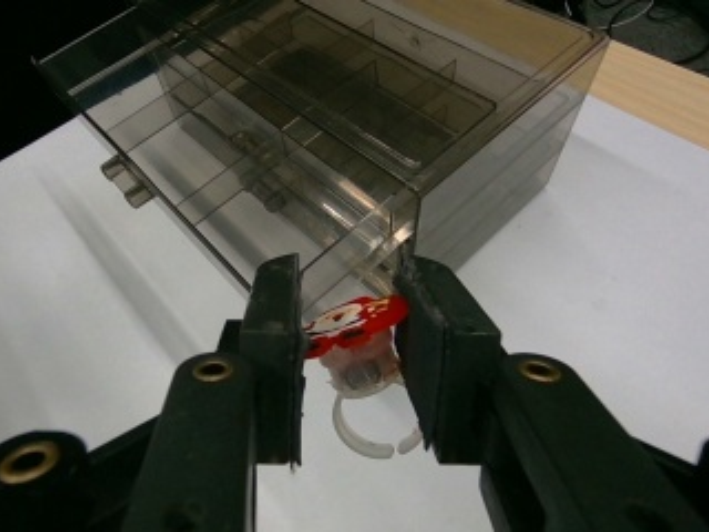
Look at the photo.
Is the point at (670,69) nearer than 38 inches to the camera or not? (Y/N)
=> Y
the depth at the point at (510,289) in inches? A rough figure will do.
=> 11 inches
Next, the distance between the point at (614,47) and the point at (670,69). (in inches) A rough figure will do.
=> 2 inches
I'm wondering how far the point at (512,27) is from the point at (313,289). (in inches) A rough figure will do.
=> 7 inches
Judging from the image, how far is the point at (643,89) from the point at (510,289) in inches? A rough figure will do.
=> 9 inches
